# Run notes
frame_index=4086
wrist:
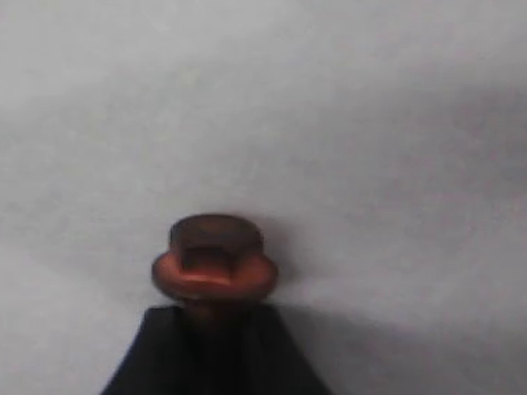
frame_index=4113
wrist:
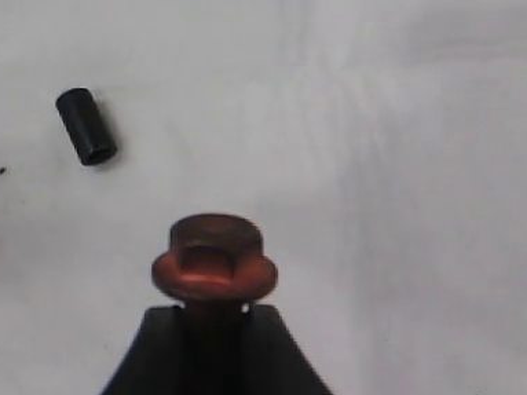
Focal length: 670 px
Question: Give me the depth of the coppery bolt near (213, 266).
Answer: 4.0 inches

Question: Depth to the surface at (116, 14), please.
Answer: 12.9 inches

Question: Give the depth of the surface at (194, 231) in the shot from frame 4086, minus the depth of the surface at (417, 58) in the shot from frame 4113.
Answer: -8.4 inches

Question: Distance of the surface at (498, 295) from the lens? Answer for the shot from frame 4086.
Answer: 4.5 inches

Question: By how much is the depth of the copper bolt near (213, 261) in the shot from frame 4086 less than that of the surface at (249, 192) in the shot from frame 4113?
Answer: 8.1 inches

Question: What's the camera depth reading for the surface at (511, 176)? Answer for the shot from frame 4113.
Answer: 12.0 inches

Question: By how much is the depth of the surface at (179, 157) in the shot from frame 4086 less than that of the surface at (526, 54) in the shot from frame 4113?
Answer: 8.1 inches

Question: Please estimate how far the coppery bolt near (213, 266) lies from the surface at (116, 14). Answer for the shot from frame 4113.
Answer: 10.2 inches

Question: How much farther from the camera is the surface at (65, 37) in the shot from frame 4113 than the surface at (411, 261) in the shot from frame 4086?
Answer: 8.3 inches

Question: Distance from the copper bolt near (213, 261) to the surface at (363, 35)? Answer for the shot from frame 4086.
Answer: 1.7 inches

